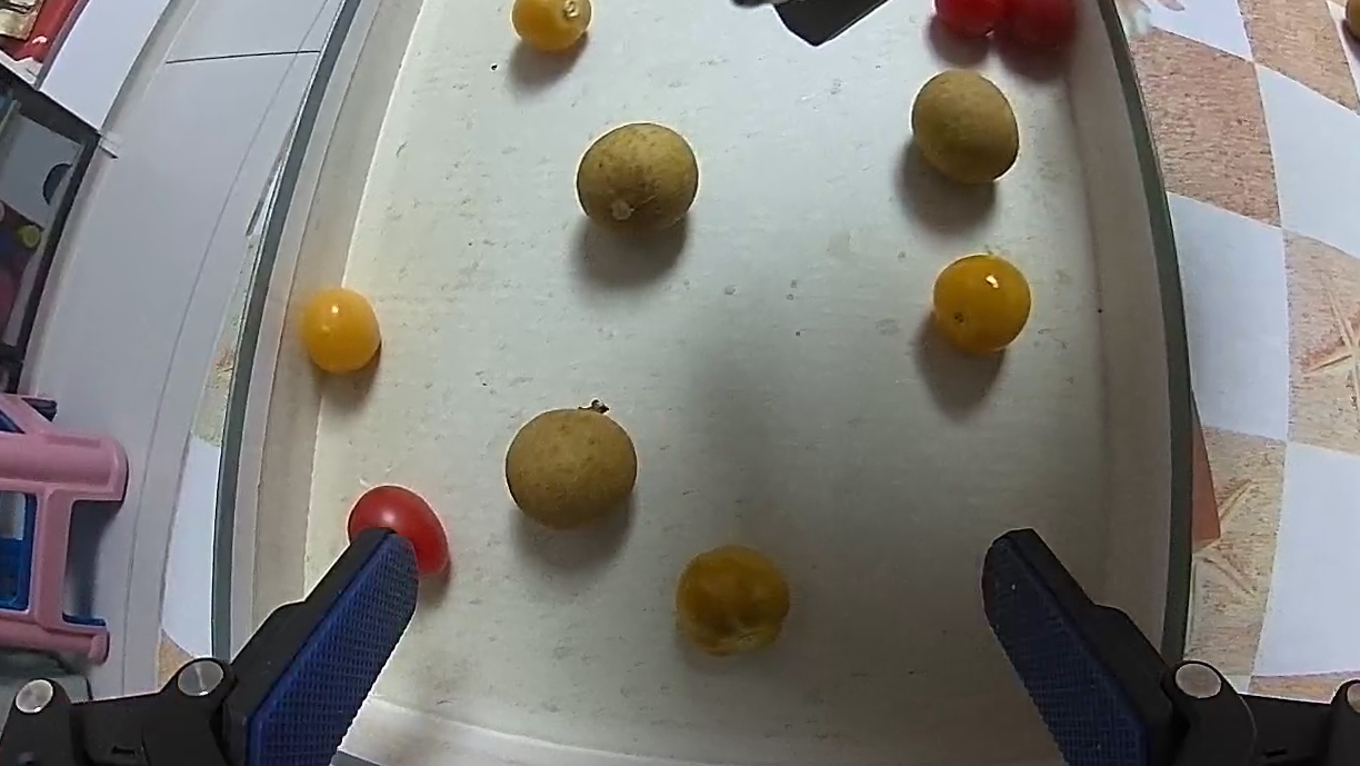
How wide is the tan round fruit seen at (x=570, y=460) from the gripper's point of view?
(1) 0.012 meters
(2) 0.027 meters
(2) 0.027 meters

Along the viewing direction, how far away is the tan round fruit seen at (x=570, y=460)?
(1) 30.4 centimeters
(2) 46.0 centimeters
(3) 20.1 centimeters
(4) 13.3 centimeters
(4) 13.3 centimeters

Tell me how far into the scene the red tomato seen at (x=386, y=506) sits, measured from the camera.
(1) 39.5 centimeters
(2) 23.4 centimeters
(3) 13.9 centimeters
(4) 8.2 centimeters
(3) 13.9 centimeters

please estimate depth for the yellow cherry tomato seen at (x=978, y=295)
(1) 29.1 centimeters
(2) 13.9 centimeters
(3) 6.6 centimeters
(2) 13.9 centimeters

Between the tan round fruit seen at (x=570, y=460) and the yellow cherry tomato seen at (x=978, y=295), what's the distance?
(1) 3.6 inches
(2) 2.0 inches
(1) 3.6 inches

